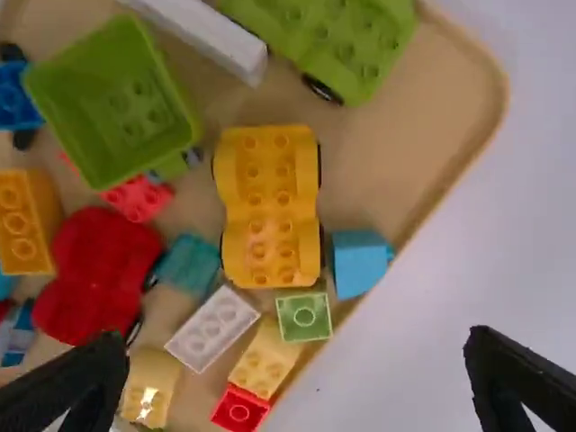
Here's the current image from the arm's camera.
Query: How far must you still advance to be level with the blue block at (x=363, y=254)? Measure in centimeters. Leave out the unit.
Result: 10.3
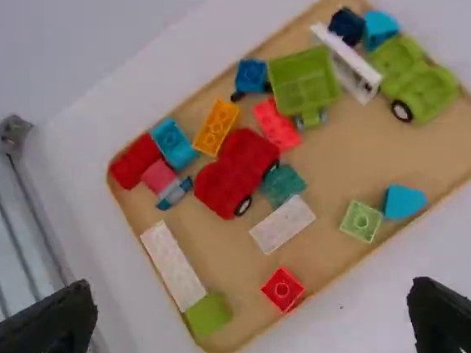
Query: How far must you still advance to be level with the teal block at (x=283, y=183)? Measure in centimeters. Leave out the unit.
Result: 23.6
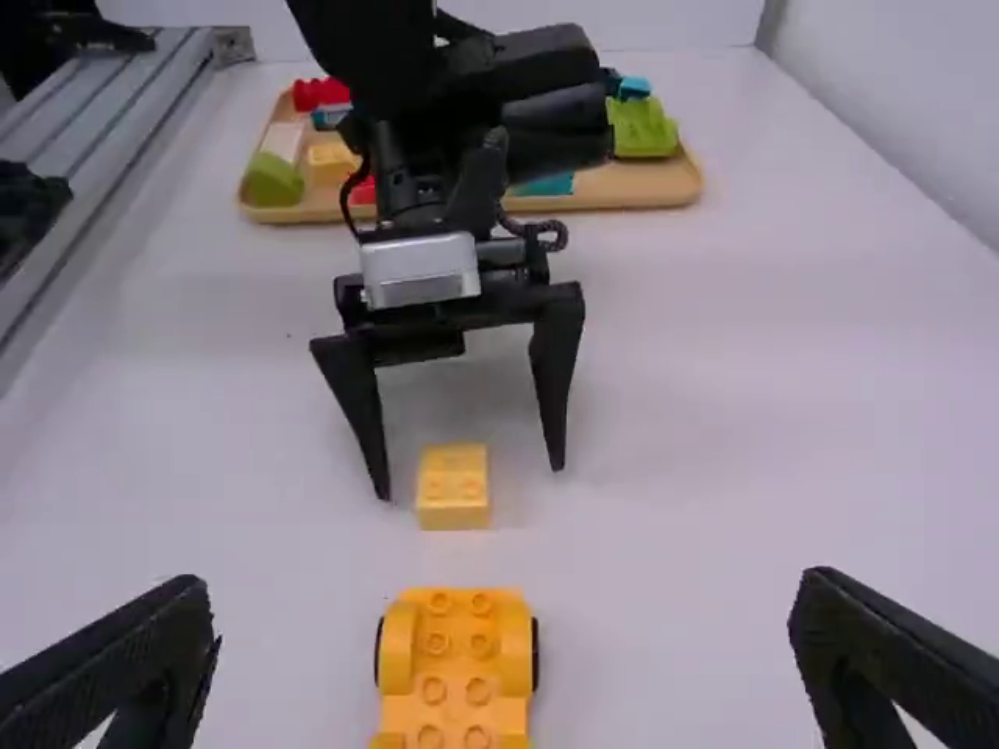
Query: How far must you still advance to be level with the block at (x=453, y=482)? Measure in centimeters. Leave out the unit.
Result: 16.3
